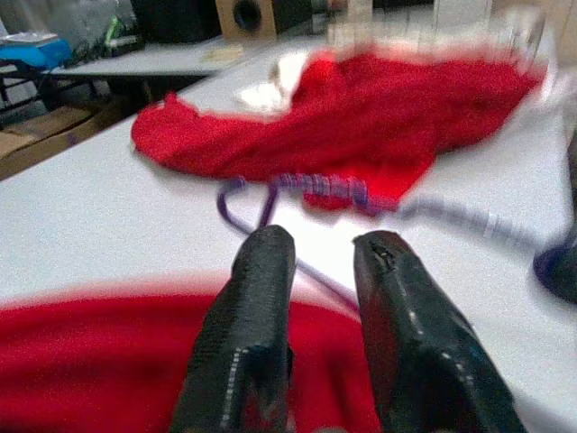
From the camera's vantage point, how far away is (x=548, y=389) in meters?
0.205

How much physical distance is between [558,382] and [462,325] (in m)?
0.206

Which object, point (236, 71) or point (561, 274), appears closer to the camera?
point (561, 274)

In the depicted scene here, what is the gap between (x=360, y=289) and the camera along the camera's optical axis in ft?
0.291

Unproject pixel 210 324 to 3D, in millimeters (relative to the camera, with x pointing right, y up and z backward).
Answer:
(-13, -19, -63)

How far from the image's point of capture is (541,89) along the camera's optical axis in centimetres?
48.2

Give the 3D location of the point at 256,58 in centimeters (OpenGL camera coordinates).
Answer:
(-8.0, 38.9, -89.8)

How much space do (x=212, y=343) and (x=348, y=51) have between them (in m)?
0.546

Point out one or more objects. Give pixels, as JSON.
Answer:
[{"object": "red cloth", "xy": [91, 362]}]

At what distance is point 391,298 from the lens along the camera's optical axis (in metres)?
0.068

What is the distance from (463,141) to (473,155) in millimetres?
20

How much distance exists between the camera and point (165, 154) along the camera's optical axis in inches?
17.95

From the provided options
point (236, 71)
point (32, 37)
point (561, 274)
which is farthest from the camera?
point (32, 37)

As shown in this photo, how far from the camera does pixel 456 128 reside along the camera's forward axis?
41.0cm

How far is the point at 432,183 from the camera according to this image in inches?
15.03

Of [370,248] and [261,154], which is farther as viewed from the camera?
[261,154]

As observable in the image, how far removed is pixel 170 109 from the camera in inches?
22.19

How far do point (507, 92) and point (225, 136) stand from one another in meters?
0.336
